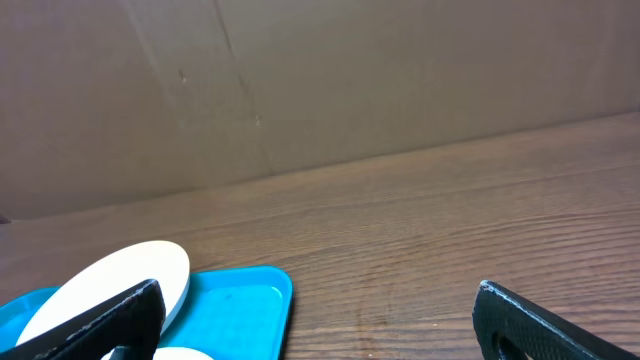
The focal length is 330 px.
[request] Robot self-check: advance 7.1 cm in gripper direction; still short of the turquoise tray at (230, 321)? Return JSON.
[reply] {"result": true}
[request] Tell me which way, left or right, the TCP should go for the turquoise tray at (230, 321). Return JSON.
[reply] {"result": "left"}
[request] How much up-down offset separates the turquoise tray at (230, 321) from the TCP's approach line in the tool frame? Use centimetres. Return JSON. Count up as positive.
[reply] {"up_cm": -20.0}
